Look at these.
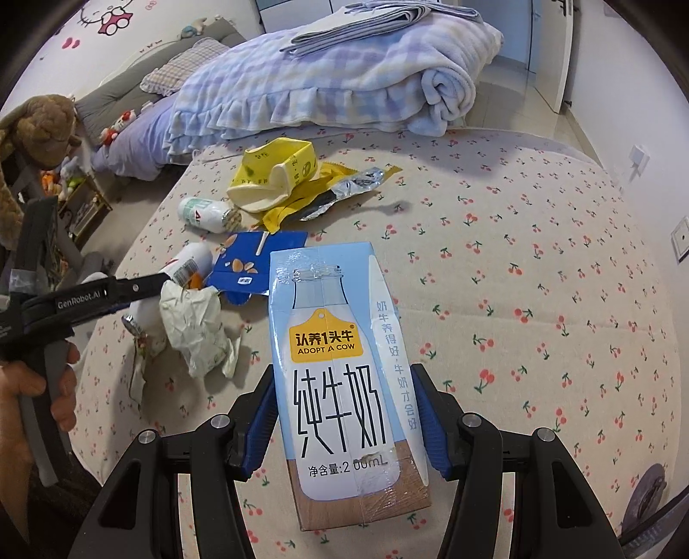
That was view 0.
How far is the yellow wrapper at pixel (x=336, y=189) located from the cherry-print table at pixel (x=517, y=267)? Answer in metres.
Approx. 0.19 m.
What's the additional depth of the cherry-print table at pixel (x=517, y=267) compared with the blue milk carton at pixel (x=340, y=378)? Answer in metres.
Approx. 0.11 m.
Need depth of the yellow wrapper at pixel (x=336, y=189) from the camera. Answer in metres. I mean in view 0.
Approx. 0.24 m.
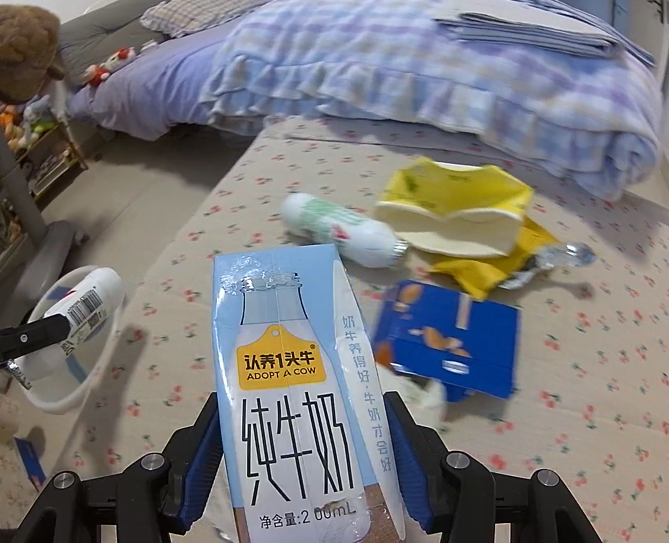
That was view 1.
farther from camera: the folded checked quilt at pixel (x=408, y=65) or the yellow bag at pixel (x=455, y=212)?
The folded checked quilt.
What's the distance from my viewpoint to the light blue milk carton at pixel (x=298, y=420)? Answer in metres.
Approx. 0.08 m.
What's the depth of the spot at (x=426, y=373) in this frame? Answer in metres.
Approx. 0.18 m.
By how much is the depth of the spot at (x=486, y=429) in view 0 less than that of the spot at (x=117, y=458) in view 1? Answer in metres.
0.11 m.
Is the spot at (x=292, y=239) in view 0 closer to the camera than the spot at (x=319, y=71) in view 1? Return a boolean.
True
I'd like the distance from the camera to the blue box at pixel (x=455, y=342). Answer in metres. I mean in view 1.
Approx. 0.20 m.
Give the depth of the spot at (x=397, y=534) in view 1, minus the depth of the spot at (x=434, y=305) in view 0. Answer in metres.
-0.14 m.
